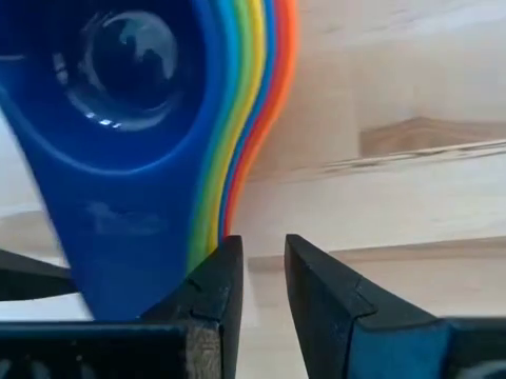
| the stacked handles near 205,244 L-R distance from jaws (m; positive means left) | 0.019 |
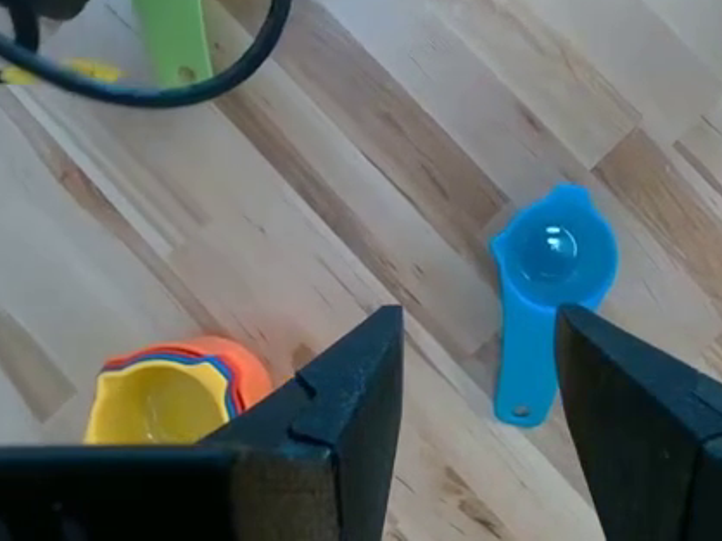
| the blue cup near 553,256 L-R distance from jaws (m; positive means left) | -0.056 |
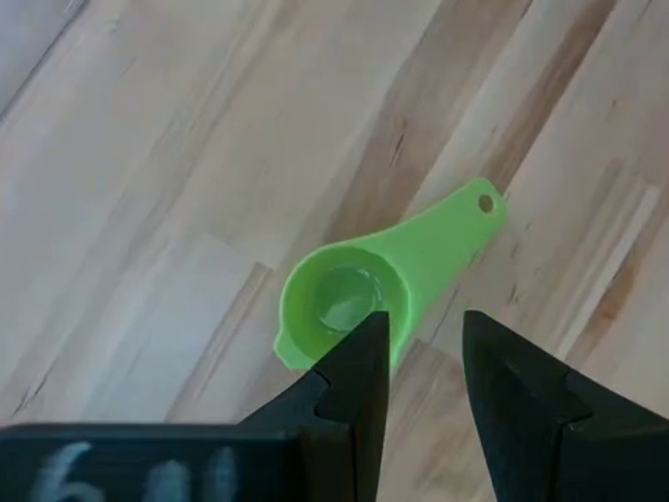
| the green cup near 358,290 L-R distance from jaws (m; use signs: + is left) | 0.027 |
